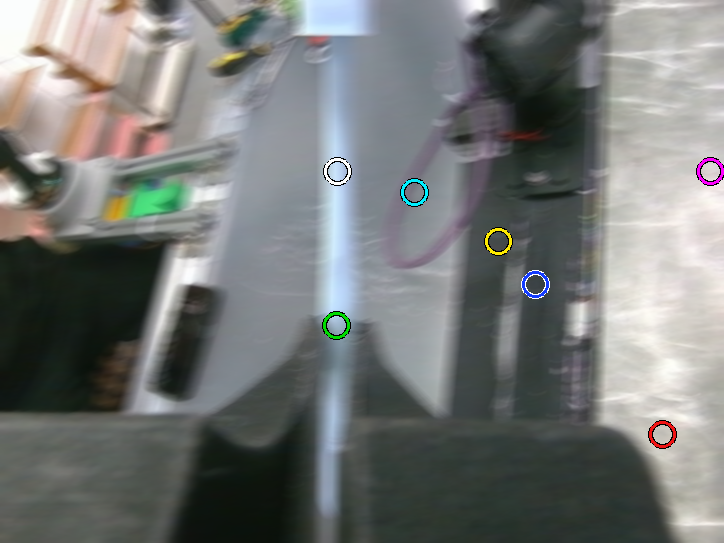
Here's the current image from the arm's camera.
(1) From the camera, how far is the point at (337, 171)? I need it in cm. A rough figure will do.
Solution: The camera is 12 centimeters from the point at (337, 171).
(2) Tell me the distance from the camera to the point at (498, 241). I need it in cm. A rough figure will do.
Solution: Around 47 centimeters.
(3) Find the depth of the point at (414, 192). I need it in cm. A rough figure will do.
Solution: Depth: 55 centimeters.
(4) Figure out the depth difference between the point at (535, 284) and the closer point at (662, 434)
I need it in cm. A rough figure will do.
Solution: The point at (535, 284) is farther by 8 centimeters.
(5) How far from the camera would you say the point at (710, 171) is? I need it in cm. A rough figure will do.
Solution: About 40 centimeters.
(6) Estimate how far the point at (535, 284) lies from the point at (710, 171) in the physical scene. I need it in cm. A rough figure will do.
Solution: Somewhere around 17 centimeters.
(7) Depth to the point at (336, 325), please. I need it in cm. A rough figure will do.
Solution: 14 centimeters, roughly.
